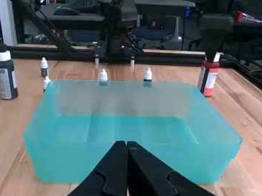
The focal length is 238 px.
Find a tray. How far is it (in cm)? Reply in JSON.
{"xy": [131, 134], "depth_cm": 39.2}
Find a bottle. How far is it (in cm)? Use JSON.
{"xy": [208, 76], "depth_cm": 49.7}
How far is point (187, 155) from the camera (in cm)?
27.1
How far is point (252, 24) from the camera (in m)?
2.158
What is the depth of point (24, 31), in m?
3.372
